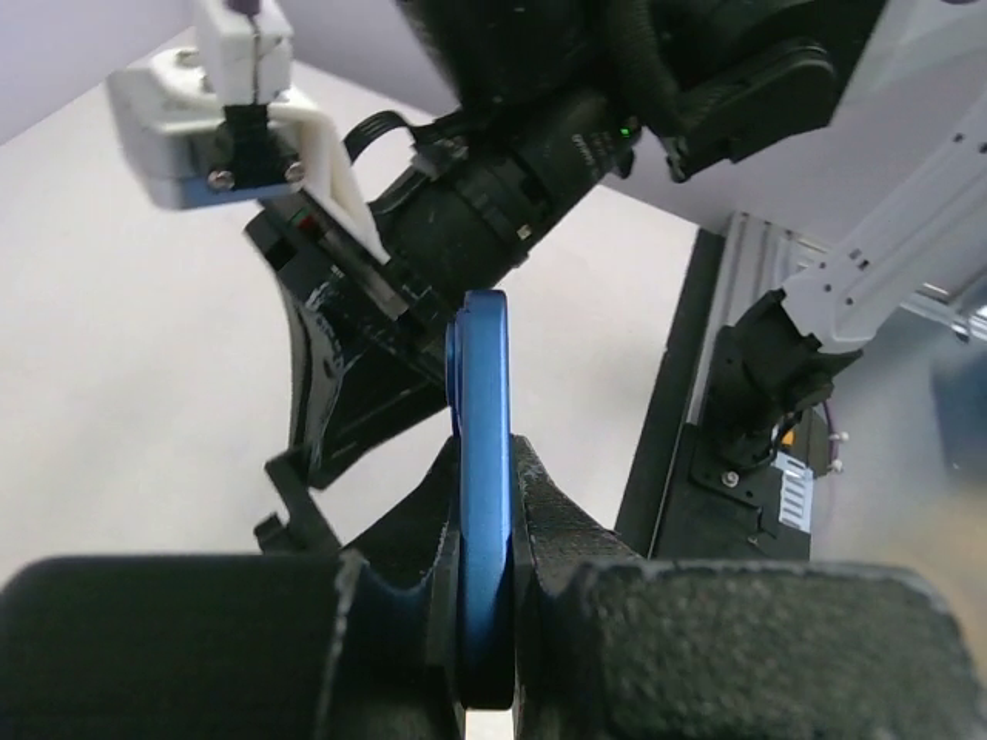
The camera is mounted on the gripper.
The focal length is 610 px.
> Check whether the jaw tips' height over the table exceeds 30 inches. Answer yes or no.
no
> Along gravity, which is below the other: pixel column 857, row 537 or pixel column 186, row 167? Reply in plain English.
The one that's lower is pixel column 857, row 537.
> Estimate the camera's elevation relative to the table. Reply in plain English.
The camera is 18.1 inches above the table.
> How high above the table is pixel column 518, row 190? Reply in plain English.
Relative to the table, the height of pixel column 518, row 190 is 12.5 inches.
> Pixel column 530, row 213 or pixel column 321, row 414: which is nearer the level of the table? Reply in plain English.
The one that's lower is pixel column 321, row 414.
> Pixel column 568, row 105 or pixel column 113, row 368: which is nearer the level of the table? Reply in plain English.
Of pixel column 568, row 105 and pixel column 113, row 368, pixel column 113, row 368 is lower.
